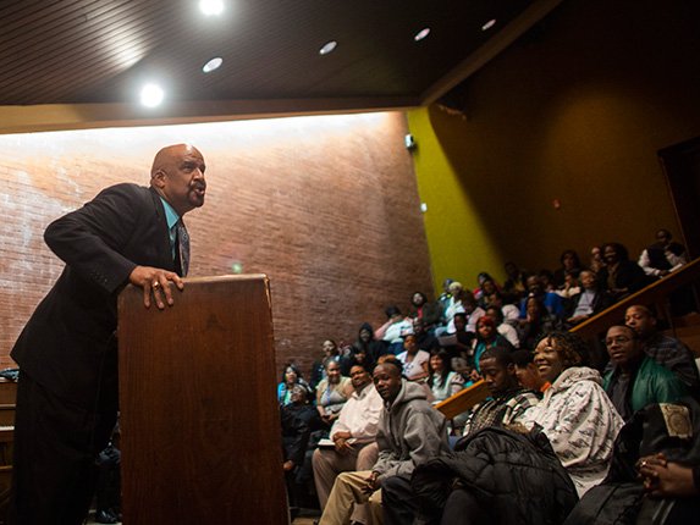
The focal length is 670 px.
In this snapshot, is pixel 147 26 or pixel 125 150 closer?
pixel 147 26

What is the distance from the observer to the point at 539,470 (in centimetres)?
257

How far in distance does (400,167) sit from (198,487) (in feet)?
35.3

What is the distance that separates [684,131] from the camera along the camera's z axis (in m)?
8.73

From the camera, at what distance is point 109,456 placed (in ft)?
18.5

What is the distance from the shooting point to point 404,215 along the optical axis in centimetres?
1160

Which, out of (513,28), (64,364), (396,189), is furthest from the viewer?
(396,189)

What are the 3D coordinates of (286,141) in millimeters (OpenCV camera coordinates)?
(-930, -1780, 9876)

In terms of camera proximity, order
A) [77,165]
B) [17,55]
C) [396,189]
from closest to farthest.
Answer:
[17,55]
[77,165]
[396,189]

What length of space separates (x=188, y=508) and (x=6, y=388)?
187 inches

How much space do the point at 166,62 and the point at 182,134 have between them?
7.45 ft

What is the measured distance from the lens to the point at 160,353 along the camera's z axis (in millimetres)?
1457

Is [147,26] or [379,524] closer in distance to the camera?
[379,524]

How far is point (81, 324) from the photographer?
170 centimetres

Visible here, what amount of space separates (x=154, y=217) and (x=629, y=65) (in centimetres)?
899

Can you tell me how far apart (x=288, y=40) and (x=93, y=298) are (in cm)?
566

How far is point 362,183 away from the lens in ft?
36.0

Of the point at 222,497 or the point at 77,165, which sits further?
the point at 77,165

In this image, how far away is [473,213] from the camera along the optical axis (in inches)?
443

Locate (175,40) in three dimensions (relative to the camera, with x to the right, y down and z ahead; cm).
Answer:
(-156, -198, 601)

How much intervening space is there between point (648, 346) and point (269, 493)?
3242 mm

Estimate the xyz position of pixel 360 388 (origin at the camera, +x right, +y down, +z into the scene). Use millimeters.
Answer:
(88, 1010, 5392)

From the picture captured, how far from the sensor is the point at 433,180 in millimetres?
11887
